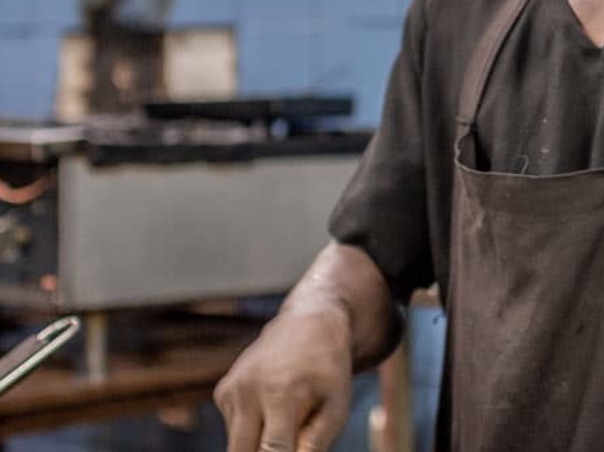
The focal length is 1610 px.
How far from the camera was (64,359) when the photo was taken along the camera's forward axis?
3.06 meters

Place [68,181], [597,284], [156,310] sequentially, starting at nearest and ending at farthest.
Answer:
[597,284] < [68,181] < [156,310]

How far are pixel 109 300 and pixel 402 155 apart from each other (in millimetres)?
1231

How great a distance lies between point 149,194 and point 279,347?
1.40m

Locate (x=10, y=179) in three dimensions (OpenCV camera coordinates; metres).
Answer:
(-0.50, -0.08, 2.87)

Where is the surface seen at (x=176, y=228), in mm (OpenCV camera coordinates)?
(-219, 2, 2900)

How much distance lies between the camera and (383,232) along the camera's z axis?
5.51 ft

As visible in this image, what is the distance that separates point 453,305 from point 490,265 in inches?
4.4

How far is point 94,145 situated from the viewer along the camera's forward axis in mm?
2777

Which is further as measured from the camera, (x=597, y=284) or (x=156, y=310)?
(x=156, y=310)

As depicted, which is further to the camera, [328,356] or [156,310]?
[156,310]

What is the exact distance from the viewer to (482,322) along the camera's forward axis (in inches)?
61.4

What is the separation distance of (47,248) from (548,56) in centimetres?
143

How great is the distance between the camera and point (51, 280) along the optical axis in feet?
9.14

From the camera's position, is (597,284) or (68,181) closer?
(597,284)

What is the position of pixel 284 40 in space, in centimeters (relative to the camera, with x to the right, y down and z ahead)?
(-4, -43, 378)

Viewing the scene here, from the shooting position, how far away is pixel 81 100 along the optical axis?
4.19 m

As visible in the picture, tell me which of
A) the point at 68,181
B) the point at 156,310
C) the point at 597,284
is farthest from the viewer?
the point at 156,310

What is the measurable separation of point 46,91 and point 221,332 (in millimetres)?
1202

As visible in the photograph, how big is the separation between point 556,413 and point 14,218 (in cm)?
154

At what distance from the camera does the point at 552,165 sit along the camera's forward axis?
4.97ft

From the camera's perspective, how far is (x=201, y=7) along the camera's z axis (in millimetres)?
3968

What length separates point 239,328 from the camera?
3392 mm
